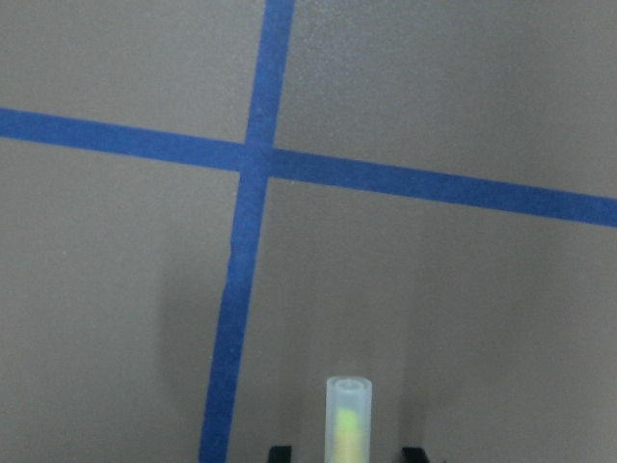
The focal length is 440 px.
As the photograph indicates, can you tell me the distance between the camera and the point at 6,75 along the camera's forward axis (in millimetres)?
155

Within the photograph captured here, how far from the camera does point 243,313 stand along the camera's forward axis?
0.522 feet

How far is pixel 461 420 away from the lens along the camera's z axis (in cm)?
16.2

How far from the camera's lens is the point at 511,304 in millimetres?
161

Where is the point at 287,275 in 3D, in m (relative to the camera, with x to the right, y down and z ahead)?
(-0.007, 0.016, 0.159)

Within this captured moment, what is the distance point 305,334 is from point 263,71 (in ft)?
0.309

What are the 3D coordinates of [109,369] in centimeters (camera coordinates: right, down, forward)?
(-7.1, 5.0, 15.9)

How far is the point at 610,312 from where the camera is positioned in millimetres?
162

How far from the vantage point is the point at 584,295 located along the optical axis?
0.162 m

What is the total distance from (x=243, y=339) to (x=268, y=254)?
32 millimetres

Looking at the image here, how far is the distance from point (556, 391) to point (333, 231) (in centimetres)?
10.1

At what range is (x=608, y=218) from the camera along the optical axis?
161 mm

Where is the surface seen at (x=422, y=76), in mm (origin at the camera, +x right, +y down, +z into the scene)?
(40, -54, 158)

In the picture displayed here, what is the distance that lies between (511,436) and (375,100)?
0.432 feet

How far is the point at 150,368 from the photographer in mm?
159

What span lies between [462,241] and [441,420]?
0.215 feet

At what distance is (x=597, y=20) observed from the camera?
0.159 meters

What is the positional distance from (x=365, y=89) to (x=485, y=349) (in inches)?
4.06
